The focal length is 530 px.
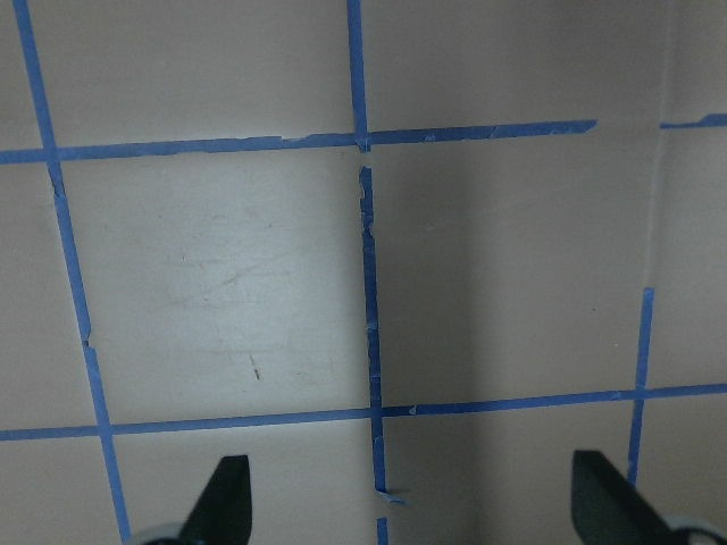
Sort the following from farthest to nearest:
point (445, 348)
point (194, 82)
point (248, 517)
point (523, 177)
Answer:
point (445, 348) → point (523, 177) → point (194, 82) → point (248, 517)

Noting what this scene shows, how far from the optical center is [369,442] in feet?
1.584

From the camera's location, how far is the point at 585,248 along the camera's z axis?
443mm

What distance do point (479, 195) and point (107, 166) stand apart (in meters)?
0.294

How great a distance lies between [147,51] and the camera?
0.388 metres

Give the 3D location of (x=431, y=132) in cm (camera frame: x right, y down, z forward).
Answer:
(5.0, -11.2, 41.3)

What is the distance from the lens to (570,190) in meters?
0.430

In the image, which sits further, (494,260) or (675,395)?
(675,395)

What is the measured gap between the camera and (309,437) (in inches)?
18.86

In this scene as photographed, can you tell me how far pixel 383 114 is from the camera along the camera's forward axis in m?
0.407

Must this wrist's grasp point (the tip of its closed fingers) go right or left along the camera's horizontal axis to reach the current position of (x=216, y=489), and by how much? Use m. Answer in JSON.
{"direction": "left", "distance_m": 0.048}

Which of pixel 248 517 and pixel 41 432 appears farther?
pixel 41 432

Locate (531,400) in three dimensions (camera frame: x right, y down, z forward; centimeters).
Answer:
(14.9, 11.4, 47.8)

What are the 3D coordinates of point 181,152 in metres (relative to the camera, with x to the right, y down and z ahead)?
(-0.144, -0.095, 0.408)

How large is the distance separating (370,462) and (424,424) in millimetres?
62

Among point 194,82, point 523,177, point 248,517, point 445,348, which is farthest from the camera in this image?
point 445,348

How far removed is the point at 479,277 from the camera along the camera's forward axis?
446 mm

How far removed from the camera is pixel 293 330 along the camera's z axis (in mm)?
451

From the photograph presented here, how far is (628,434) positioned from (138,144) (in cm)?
49.8

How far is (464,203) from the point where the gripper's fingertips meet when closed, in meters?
0.299

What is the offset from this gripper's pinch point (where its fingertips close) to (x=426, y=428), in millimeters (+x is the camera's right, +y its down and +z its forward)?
(42, 83, 321)

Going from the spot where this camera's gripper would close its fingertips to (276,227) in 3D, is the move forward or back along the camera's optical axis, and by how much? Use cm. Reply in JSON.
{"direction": "forward", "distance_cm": 26.7}

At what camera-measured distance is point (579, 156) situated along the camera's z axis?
1.386ft

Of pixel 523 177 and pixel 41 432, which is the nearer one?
pixel 523 177

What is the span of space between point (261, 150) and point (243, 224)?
0.061 m

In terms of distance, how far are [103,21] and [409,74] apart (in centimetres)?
22.6

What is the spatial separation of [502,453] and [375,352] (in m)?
0.159
